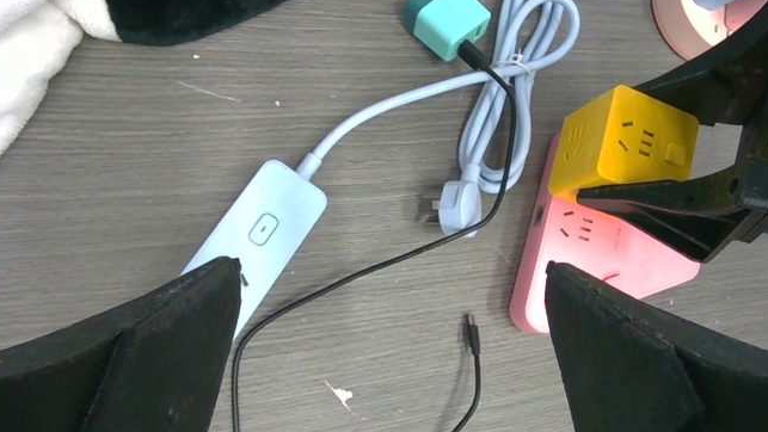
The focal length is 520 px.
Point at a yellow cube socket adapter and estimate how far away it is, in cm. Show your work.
Position in the image: (626, 141)
Endpoints: (611, 90), (628, 182)
Size in the image = sqrt((628 - 611)^2 + (182 - 90)^2) = 94 px
Actual size ≈ 5.5 cm
Distance = focal length * actual size / size in the image = 520 * 5.5 / 94 = 30.4 cm
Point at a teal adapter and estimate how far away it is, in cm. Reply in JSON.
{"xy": [447, 18], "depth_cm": 33.6}
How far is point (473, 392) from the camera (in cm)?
34.8
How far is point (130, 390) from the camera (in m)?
0.09
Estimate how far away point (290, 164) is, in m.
0.33
